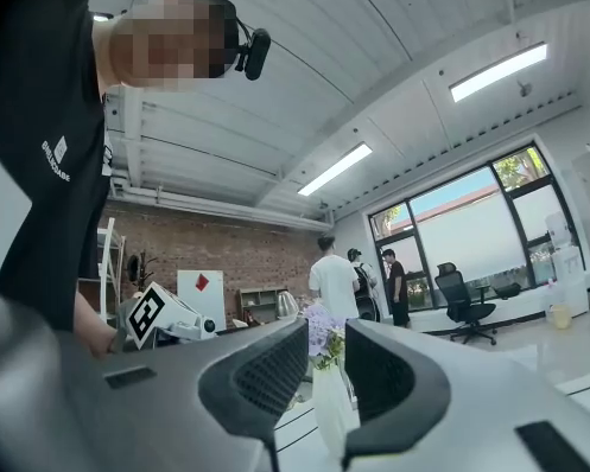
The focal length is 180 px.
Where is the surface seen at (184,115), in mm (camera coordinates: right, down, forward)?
(-1179, -1209, 1547)

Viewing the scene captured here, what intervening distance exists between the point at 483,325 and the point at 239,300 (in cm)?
358.3

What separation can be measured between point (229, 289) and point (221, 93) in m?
2.54

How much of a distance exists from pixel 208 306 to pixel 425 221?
11.837 feet

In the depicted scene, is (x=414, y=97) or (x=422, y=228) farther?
(x=422, y=228)

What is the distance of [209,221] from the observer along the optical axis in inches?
113.90

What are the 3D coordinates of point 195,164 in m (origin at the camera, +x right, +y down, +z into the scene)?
(-1.371, -0.951, 2.253)

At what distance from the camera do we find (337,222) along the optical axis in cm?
408.1

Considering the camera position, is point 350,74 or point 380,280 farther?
point 380,280

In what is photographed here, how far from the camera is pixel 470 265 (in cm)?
198.0

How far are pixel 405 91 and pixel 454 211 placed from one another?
215.1 centimetres

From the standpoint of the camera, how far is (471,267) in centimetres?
195.8

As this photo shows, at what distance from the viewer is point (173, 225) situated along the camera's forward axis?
2.54 meters

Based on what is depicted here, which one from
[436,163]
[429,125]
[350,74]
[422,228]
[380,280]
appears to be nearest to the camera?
[350,74]

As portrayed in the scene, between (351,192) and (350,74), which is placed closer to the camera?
(350,74)

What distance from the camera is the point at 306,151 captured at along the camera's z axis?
209.7 centimetres

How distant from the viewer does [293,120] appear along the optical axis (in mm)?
1769

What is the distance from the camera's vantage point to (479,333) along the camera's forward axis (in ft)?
4.46

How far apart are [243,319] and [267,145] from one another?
8.076 ft

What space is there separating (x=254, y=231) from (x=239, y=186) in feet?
2.83

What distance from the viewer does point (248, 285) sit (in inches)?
115.35

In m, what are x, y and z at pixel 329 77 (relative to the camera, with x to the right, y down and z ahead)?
(0.252, -1.447, 1.293)

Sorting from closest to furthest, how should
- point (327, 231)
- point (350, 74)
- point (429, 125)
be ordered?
point (350, 74) < point (429, 125) < point (327, 231)
